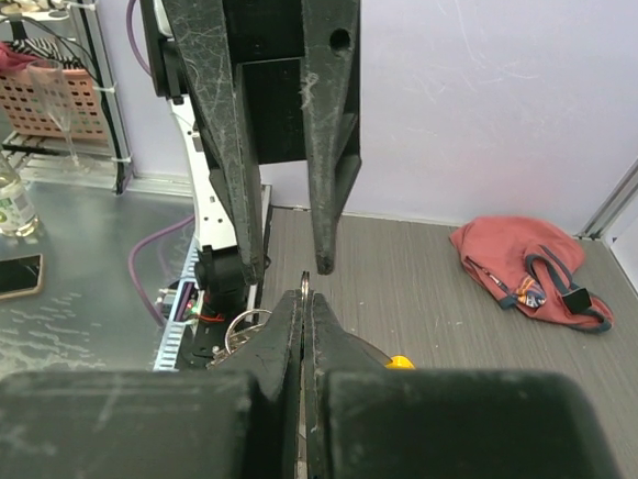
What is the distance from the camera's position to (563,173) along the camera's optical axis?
864mm

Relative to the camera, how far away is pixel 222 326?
25.50 inches

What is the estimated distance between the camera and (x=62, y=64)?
0.762 metres

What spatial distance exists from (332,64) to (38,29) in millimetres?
702

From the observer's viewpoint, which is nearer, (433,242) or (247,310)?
(247,310)

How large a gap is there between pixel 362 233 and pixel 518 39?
41.2 centimetres

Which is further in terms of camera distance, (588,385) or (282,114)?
(588,385)

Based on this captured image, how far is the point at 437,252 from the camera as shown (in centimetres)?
83.1

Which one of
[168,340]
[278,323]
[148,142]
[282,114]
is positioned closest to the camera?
[278,323]

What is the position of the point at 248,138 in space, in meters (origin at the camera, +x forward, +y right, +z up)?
(0.175, -0.028, 0.041)

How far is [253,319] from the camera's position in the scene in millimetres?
675

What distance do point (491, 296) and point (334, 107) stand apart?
0.701m

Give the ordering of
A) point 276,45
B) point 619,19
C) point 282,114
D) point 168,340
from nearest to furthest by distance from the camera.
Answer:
point 276,45
point 282,114
point 168,340
point 619,19

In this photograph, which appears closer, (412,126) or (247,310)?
(247,310)

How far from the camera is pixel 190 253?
2.464 feet

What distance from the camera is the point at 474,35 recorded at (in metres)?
0.690

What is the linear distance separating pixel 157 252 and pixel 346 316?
1.133ft

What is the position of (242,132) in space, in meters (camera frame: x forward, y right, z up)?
(0.159, -0.028, 0.039)

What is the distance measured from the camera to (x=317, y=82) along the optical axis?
0.152 meters

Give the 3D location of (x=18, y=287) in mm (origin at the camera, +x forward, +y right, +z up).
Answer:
(645, -462, -73)

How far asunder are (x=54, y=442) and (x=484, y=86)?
2.710ft

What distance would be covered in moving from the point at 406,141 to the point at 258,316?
42.9cm

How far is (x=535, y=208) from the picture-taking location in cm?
92.8
